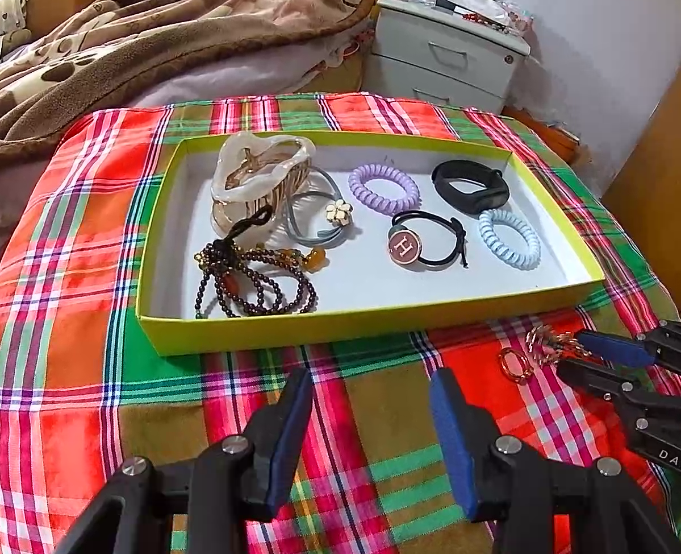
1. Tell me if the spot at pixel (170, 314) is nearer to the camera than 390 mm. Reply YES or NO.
YES
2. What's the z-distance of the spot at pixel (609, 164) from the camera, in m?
1.052 m.
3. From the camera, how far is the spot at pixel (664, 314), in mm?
227 mm from the camera.
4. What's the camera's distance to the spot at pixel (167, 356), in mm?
I'd estimate 153 mm.
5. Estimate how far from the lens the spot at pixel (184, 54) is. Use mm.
About 425 mm from the camera.
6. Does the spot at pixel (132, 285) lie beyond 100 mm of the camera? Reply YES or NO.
YES
